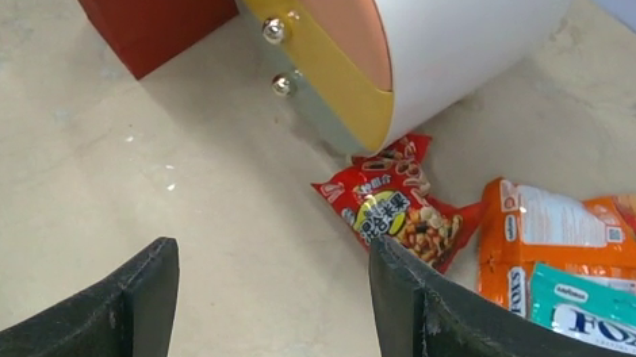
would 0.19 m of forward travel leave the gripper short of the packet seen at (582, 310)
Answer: No.
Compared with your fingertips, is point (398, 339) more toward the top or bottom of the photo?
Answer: Point (398, 339) is nearer the bottom of the photo than the fingertips.
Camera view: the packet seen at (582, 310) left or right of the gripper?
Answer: Right, that's it.
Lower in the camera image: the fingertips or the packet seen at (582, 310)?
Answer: In the camera image, the packet seen at (582, 310) appears lower than the fingertips.
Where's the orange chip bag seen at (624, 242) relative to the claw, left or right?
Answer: Easy: right.
